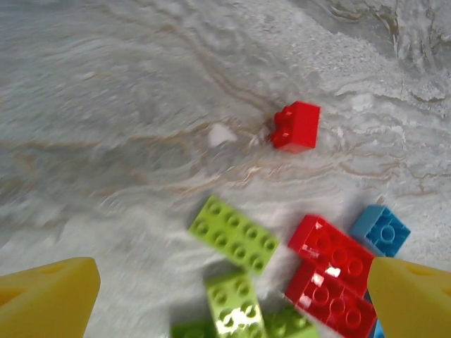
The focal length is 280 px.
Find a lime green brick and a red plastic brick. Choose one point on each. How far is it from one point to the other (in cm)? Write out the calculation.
Lime green brick: at (249, 246), depth ~ 20.2 cm
Red plastic brick: at (317, 241), depth ~ 20.4 cm
Difference across the image ~ 5.0 cm
Depth difference = 20.4 - 20.2 = 0.2 cm
Total distance = sqrt(difference across the image**2 + depth difference**2) = sqrt(5.0**2 + 0.2**2) = 5.0 cm
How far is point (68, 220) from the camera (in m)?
0.186
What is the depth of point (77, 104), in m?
0.193
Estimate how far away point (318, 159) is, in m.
0.231
